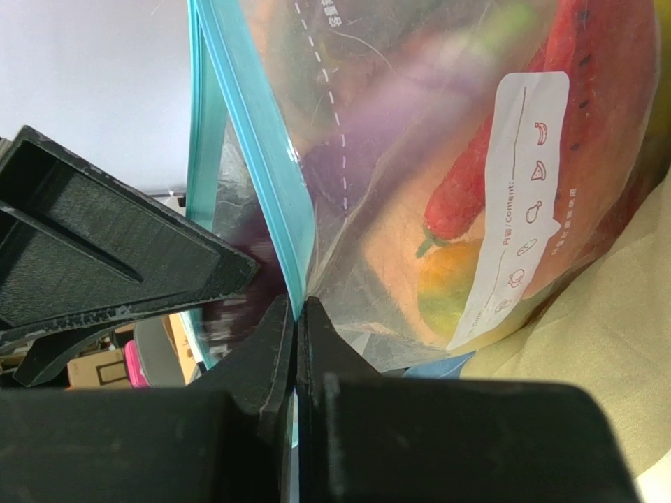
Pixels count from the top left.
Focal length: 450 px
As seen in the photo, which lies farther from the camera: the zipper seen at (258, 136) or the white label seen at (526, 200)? The white label
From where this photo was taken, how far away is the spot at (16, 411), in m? 0.031 metres
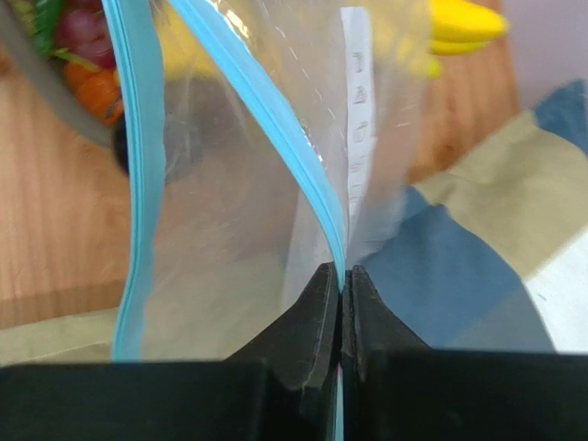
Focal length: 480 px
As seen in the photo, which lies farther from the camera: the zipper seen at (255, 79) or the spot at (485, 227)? The spot at (485, 227)
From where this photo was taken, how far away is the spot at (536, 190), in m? 0.437 metres
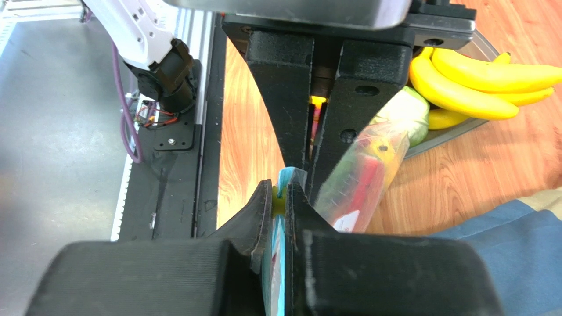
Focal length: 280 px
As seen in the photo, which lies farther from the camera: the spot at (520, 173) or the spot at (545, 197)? The spot at (520, 173)
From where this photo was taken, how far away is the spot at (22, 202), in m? 0.484 metres
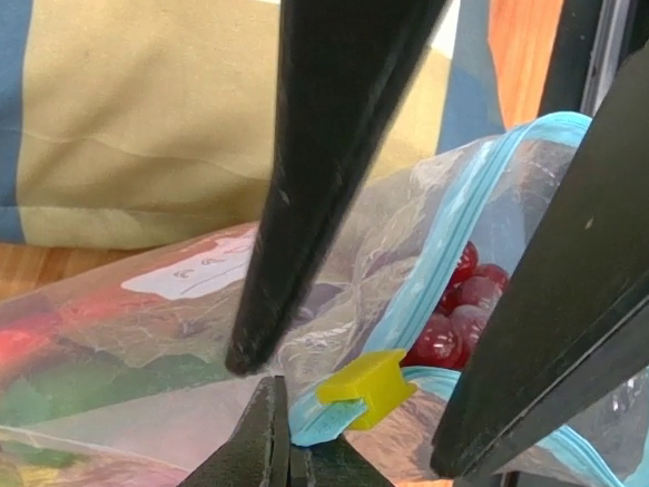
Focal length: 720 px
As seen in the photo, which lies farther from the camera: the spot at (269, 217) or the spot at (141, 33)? The spot at (141, 33)
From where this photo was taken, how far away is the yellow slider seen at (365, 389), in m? 0.110 metres
